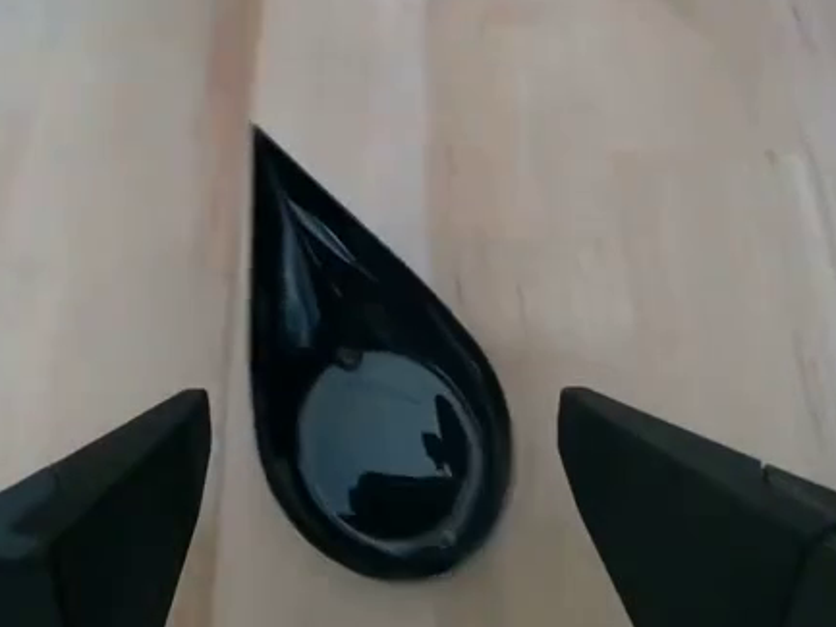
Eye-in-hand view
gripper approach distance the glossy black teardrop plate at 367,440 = 3 centimetres
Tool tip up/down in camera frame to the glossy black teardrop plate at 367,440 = down
